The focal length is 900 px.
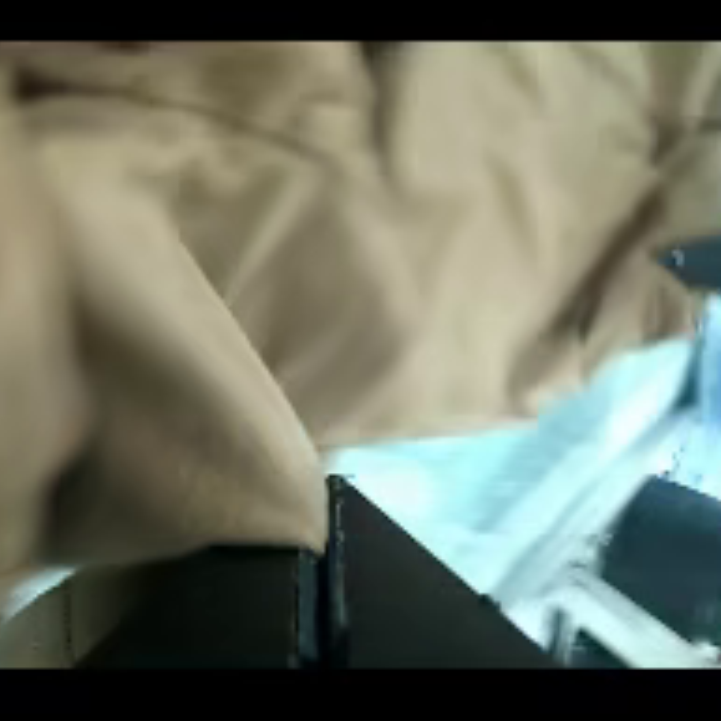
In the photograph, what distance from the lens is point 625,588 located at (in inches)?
22.70

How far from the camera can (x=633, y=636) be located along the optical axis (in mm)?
521

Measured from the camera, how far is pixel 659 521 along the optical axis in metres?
0.599

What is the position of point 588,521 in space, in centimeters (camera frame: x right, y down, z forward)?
(14.2, 10.0, 56.3)

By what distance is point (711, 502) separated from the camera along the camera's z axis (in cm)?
61.1

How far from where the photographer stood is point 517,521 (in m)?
0.473

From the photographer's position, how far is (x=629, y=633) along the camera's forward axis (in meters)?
0.523

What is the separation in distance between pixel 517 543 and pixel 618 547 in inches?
5.85

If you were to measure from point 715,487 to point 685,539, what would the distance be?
1.001ft

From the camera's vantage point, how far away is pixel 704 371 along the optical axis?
72.4 cm

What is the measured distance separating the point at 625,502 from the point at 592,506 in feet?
0.207

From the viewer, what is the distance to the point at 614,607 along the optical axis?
1.769 feet

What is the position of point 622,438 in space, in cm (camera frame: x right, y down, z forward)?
(17.1, 5.2, 59.4)

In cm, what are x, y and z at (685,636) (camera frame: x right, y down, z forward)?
(19.7, 16.8, 54.9)

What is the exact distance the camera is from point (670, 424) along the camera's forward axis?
2.228 ft
